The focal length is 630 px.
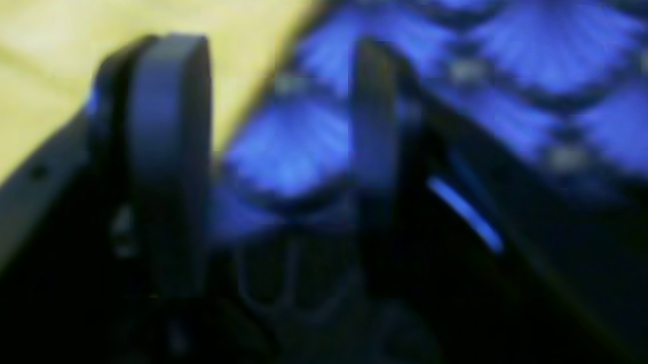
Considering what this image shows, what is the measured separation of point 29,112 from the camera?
0.478ft

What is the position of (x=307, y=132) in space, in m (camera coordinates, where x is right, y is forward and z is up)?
(-0.004, 0.144, 0.012)

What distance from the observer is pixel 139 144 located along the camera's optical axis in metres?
0.082

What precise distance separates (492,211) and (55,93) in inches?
4.43

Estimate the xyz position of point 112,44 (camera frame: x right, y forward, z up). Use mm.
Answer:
(-51, 144, 33)

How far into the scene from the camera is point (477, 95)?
0.141 metres

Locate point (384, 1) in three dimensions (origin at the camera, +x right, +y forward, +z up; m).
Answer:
(0.014, 0.143, 0.042)

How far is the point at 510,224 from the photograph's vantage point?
0.073m

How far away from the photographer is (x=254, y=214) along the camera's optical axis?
5.77 inches

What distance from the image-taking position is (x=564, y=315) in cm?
6.2

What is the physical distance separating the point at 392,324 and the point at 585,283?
8.3cm

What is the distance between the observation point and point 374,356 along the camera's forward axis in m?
0.145

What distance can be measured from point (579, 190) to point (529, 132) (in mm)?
16

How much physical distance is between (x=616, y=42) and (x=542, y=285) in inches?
3.72

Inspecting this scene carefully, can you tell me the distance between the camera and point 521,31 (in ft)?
0.463

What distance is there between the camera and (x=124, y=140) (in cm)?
8.2

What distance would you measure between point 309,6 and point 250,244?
0.057 m
